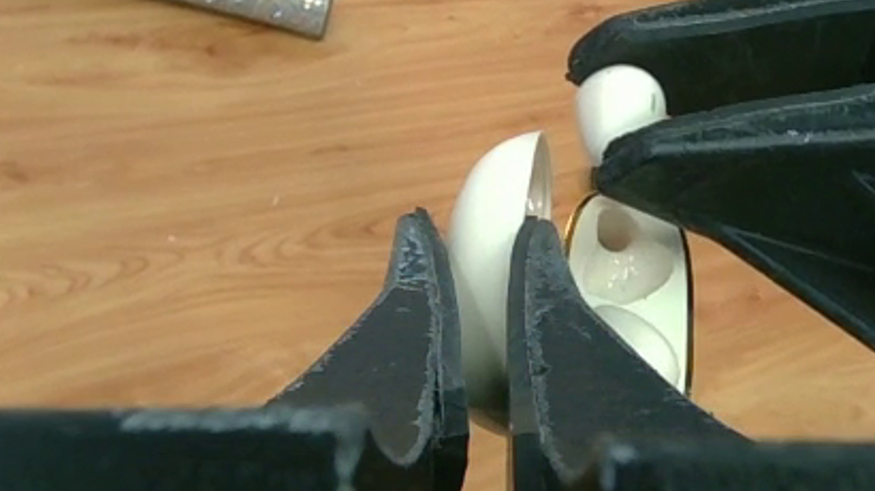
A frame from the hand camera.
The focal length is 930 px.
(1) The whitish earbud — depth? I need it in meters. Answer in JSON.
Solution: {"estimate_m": 0.141}
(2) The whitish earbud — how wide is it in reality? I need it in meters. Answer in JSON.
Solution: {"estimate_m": 0.014}
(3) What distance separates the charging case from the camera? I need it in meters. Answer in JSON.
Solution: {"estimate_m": 0.154}
